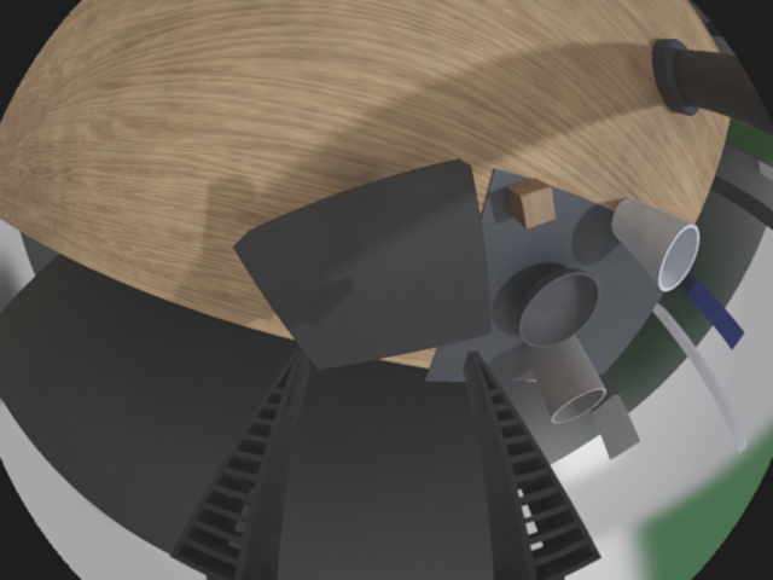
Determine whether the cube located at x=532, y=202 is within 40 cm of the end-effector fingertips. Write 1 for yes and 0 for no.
1
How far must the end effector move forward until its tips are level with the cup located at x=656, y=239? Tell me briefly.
6.8 cm or so.
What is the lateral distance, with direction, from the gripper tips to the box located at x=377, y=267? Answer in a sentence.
My estimate is 0.7 cm left.
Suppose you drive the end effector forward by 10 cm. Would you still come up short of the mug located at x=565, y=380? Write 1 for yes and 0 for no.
0
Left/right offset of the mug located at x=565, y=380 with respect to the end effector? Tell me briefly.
Maybe 19.6 cm right.
